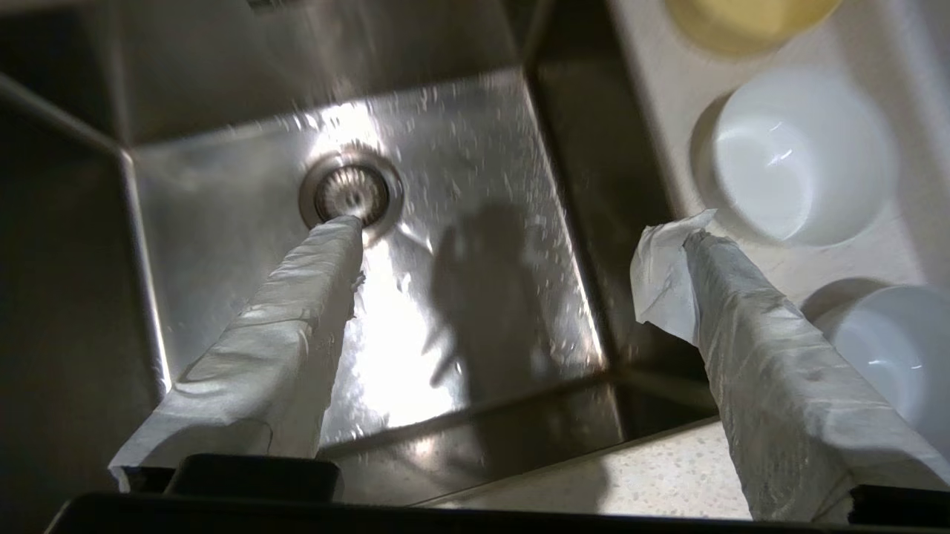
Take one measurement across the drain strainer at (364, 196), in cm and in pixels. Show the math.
Real span ~ 11.7 cm
Edges: (303, 179), (400, 207)
Span in the image = sqrt((400 - 303)**2 + (207 - 179)**2) = 101 px
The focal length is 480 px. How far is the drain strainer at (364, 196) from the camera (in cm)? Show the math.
Distance = focal length * real span / span in the image = 480 * 11.7 / 101 = 55.6 cm
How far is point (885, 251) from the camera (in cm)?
33.7
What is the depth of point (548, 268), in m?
0.55
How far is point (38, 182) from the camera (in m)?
0.43
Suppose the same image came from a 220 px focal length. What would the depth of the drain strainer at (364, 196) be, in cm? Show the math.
Distance = focal length * real span / span in the image = 220 * 11.7 / 101 = 25.5 cm
